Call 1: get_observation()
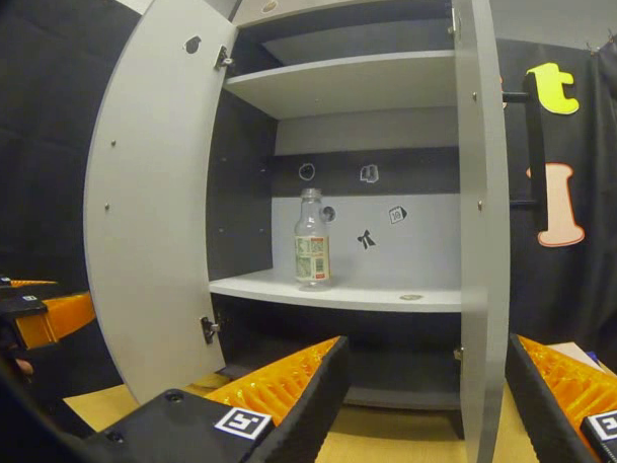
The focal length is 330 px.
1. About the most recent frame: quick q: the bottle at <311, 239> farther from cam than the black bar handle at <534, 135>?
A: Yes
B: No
A: Yes
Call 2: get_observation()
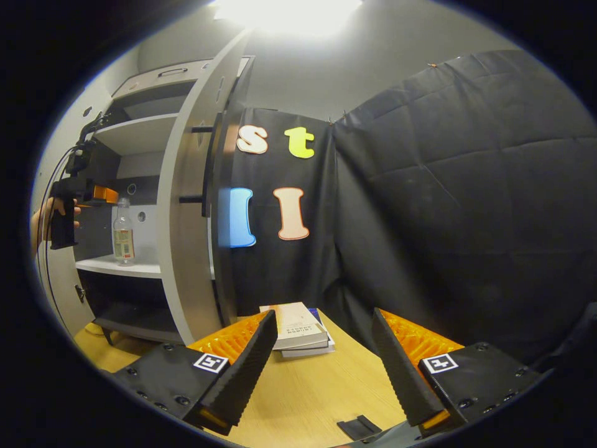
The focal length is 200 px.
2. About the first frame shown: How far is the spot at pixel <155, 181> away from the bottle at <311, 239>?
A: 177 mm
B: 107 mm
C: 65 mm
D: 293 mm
D: 293 mm
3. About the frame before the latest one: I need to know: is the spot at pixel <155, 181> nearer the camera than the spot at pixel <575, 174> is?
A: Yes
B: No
A: Yes
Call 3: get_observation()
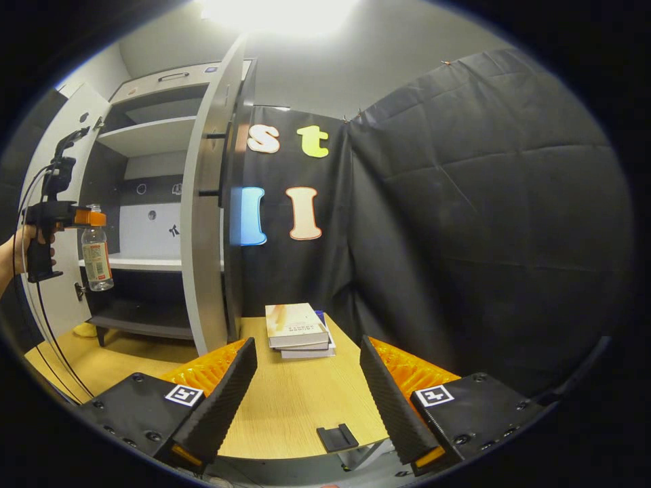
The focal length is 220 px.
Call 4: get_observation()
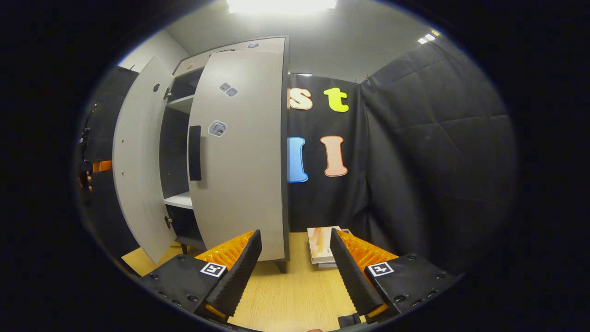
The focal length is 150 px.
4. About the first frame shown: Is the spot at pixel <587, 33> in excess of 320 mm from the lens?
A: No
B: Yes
B: Yes
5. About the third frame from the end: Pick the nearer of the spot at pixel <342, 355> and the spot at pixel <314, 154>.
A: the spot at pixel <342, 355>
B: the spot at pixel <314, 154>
A: the spot at pixel <342, 355>
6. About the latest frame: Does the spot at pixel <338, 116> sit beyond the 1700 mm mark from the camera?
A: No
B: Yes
A: No
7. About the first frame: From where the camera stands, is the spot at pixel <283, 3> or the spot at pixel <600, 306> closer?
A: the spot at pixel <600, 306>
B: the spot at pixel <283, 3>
B: the spot at pixel <283, 3>
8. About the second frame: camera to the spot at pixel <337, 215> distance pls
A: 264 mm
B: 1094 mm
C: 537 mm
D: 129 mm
B: 1094 mm
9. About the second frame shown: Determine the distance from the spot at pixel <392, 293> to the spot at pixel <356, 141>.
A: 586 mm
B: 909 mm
B: 909 mm
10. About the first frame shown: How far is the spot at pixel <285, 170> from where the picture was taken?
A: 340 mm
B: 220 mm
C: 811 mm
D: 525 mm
C: 811 mm
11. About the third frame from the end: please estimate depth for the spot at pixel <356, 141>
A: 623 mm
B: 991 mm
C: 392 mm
B: 991 mm
